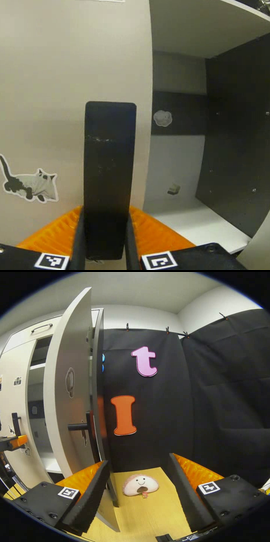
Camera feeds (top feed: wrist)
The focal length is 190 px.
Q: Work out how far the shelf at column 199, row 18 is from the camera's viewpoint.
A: 0.237 m.
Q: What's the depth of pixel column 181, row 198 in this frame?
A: 0.526 m.
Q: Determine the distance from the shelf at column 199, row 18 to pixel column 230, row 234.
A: 0.475 m.
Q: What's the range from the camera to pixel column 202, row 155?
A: 0.512 m.
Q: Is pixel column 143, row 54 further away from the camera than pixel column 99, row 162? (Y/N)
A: Y.
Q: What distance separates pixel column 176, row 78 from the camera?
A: 0.460 m.
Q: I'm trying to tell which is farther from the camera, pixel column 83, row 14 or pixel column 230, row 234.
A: Pixel column 230, row 234.
